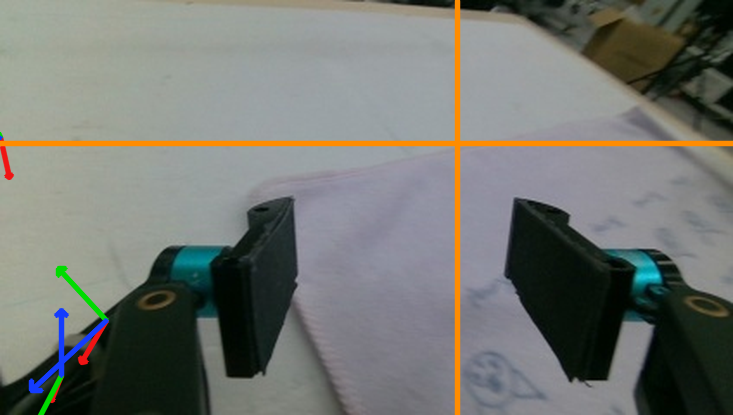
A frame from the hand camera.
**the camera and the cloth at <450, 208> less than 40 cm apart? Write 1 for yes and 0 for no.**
1

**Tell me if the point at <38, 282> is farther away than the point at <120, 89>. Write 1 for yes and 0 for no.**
0

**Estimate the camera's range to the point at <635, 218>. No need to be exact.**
24 cm

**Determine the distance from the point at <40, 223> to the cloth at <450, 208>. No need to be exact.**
17 cm

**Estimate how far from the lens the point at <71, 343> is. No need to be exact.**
6 cm

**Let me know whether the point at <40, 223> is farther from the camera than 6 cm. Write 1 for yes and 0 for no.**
1

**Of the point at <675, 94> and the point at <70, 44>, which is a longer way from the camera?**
the point at <675, 94>

